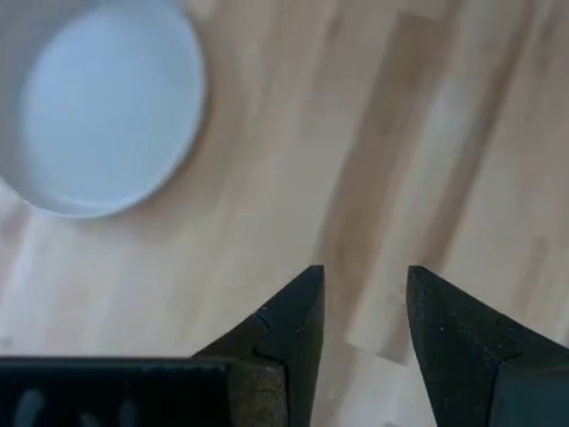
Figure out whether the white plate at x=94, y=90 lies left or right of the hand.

Left.

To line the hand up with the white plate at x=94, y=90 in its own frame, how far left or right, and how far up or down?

Left: 19.9 centimeters and up: 4.6 centimeters.

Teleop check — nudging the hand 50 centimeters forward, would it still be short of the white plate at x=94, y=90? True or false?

False.

